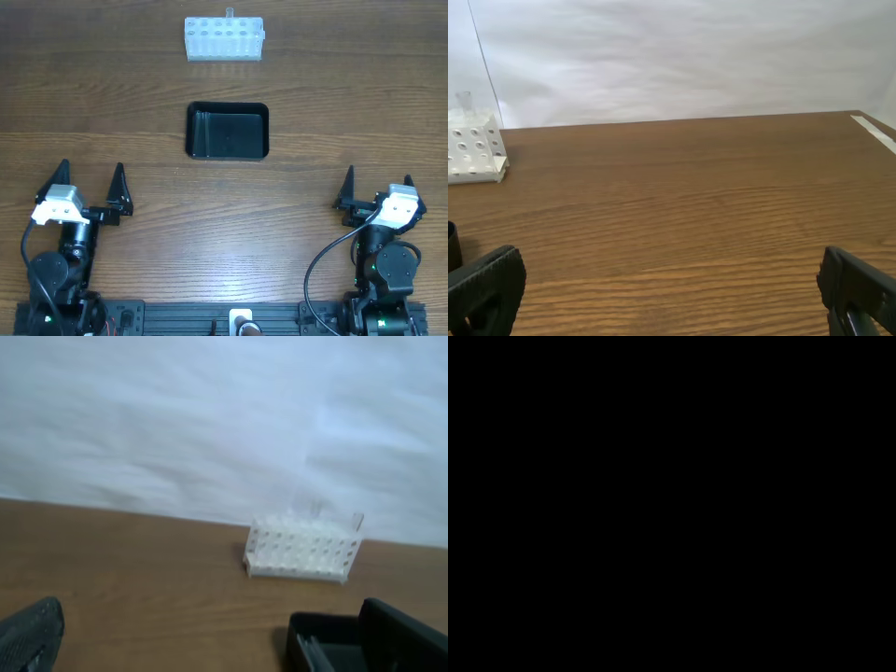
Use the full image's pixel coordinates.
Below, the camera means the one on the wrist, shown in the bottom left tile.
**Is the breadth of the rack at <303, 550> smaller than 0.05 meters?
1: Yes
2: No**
2

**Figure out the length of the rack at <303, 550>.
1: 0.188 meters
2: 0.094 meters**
1

